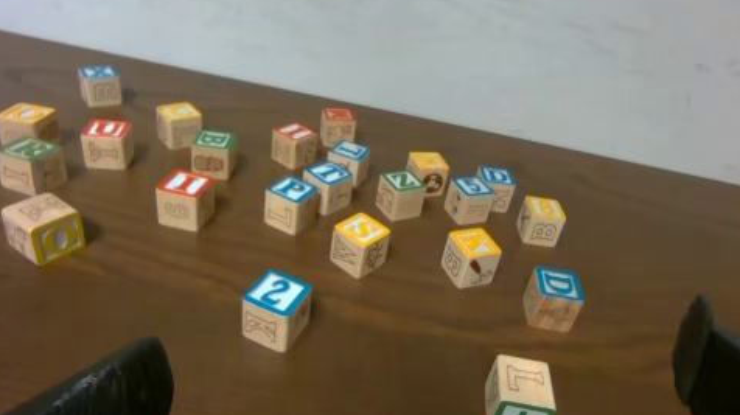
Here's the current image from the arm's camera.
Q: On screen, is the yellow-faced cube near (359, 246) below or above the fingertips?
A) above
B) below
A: A
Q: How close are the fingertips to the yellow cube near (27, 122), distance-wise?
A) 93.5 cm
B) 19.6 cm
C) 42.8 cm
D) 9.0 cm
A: C
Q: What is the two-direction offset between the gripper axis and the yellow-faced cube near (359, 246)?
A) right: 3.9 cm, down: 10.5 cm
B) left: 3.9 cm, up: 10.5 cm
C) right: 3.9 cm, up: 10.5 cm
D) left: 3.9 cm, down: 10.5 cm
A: D
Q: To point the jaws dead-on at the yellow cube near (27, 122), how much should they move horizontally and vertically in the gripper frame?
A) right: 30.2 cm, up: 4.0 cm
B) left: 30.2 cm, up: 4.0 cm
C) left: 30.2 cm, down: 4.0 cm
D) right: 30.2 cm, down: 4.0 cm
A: C
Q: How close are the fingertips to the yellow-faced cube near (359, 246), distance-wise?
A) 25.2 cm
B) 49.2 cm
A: A
